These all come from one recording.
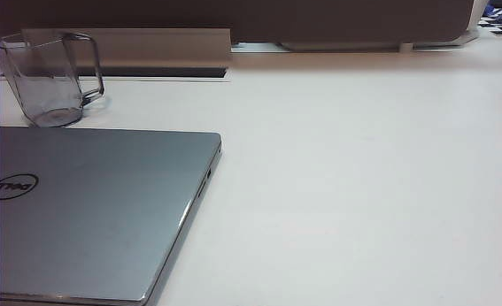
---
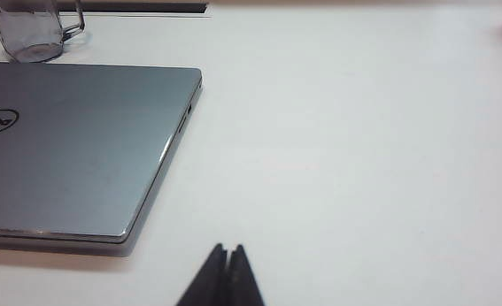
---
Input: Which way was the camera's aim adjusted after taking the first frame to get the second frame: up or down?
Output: Down
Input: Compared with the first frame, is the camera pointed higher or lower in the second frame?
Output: Lower
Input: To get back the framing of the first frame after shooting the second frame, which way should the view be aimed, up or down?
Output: Up
